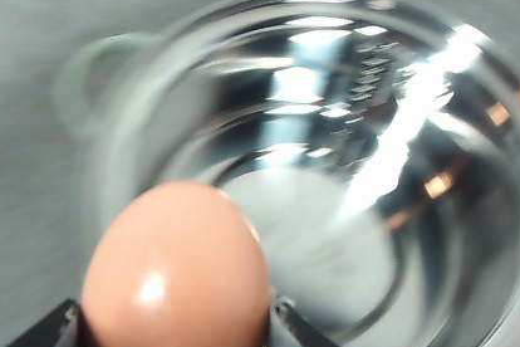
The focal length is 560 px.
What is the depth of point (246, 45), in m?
0.32
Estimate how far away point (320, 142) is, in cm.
36.3
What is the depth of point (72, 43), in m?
0.48
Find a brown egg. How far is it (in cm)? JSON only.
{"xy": [177, 292], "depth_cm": 11.0}
